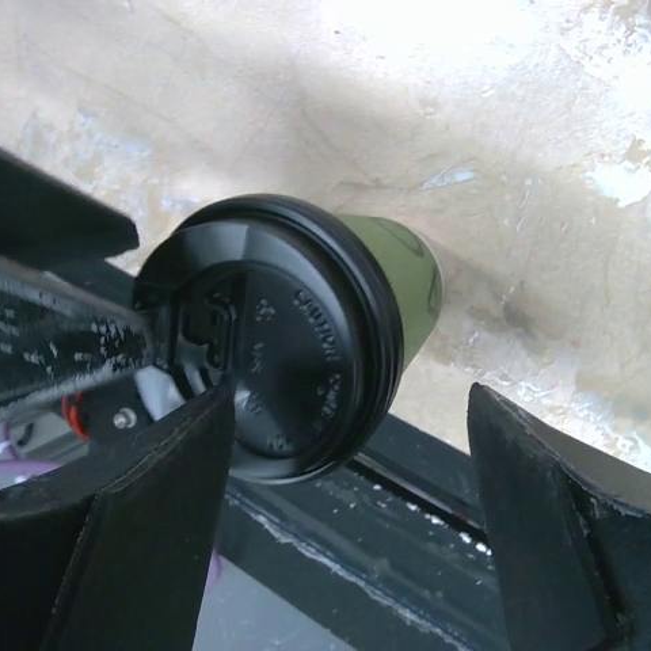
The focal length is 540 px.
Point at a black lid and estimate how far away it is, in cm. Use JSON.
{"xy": [275, 305], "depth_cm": 14.5}
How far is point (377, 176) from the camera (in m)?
0.245
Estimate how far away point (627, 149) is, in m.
0.201
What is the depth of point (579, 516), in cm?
7.5
